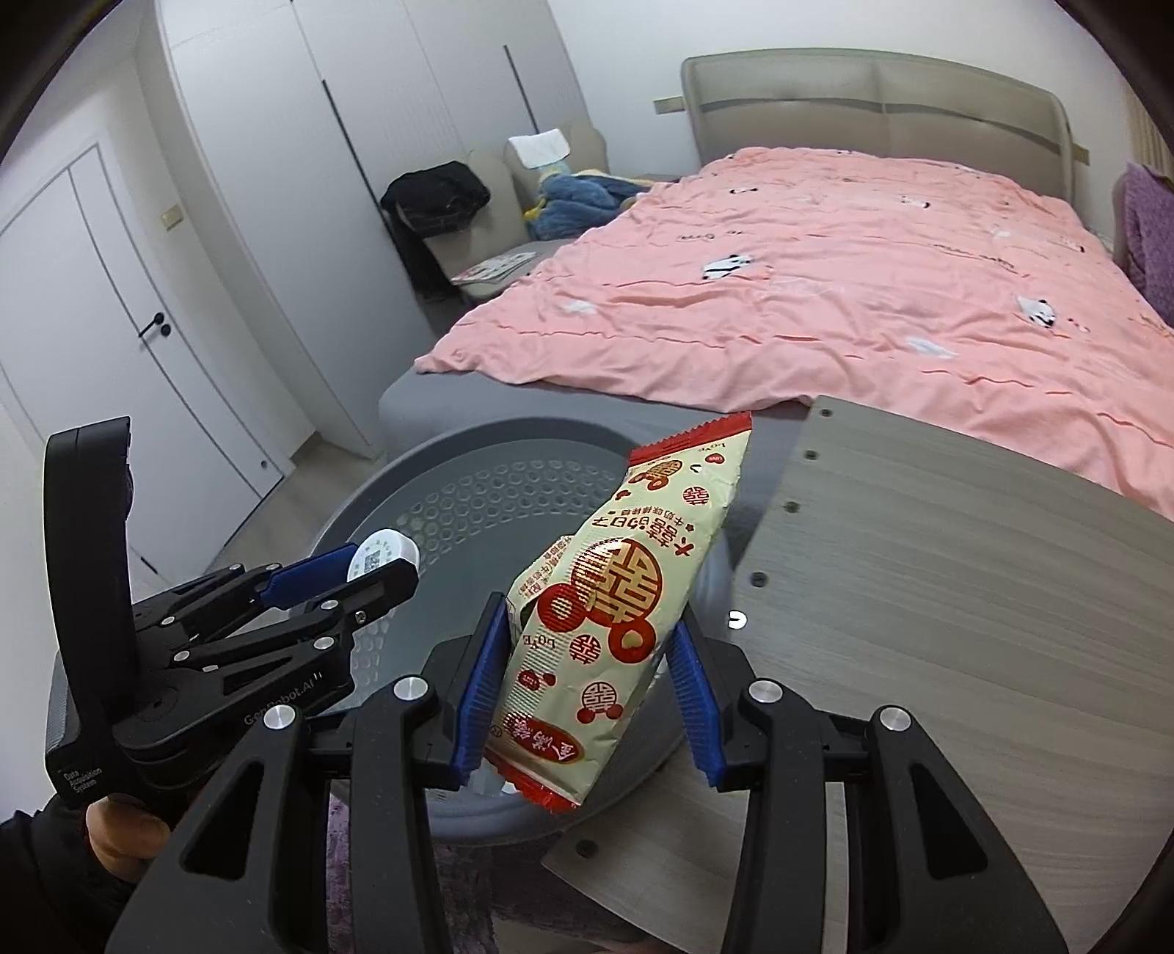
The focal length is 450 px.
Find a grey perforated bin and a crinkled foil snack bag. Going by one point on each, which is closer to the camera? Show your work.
Grey perforated bin: at (483, 498), depth ≈ 34.6 cm
Crinkled foil snack bag: at (596, 607), depth ≈ 10.4 cm
Depths: 10.4 < 34.6
Closer: crinkled foil snack bag
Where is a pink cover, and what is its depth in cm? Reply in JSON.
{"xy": [870, 296], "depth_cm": 51.1}
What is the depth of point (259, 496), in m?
1.70
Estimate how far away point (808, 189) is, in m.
1.03
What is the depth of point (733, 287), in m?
0.64
